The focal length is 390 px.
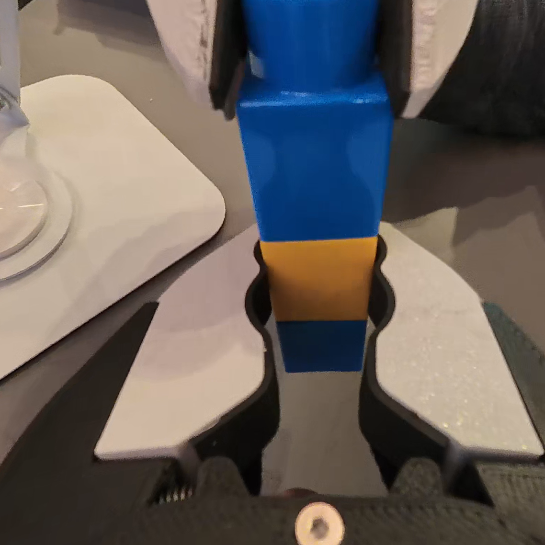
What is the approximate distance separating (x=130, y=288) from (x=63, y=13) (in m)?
0.252

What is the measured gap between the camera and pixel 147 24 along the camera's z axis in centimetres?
33.5

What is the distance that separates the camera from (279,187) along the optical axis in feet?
0.286

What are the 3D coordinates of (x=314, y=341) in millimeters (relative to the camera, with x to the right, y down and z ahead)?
(16, 23, 132)

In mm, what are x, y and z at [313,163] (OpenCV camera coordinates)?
(10, -23, 81)

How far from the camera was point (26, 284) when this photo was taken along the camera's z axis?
224mm

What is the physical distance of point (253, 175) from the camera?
85 mm

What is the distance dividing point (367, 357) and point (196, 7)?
7.0 centimetres

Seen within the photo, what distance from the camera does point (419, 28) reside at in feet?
0.207

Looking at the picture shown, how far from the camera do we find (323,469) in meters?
0.199

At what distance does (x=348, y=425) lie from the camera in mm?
209

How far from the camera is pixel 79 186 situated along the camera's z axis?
25.4 centimetres
